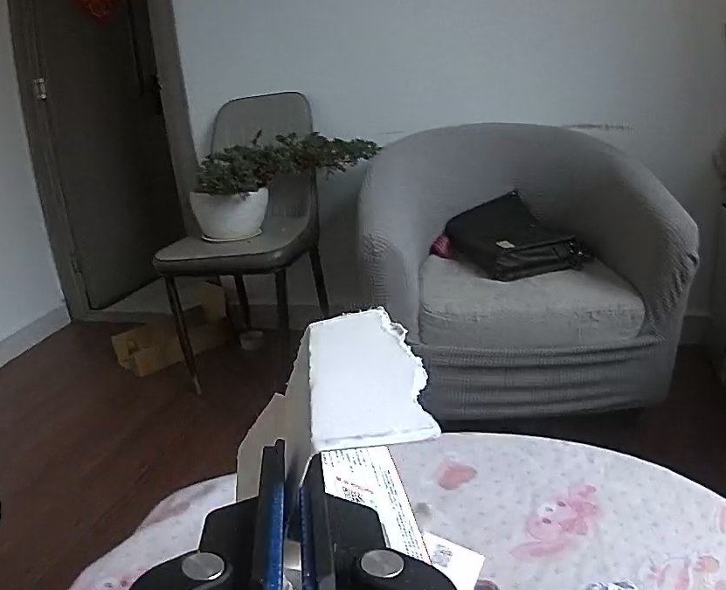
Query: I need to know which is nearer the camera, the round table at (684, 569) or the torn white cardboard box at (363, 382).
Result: Comparing the round table at (684, 569) and the torn white cardboard box at (363, 382), the smaller distance from the camera belongs to the torn white cardboard box.
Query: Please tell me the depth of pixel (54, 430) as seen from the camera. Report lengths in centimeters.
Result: Looking through the camera, pixel (54, 430) is about 139.0 centimeters away.
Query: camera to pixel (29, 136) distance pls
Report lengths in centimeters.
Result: Pixel (29, 136) lies at roughly 197.2 centimeters from the camera.
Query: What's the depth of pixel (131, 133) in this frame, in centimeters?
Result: From the lens, pixel (131, 133) is about 251.2 centimeters away.
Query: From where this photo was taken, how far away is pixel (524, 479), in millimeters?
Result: The depth of pixel (524, 479) is 355 millimeters.
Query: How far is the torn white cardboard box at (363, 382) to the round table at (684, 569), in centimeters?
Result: Taking depth into account, the torn white cardboard box at (363, 382) and the round table at (684, 569) are 27.3 centimeters apart.
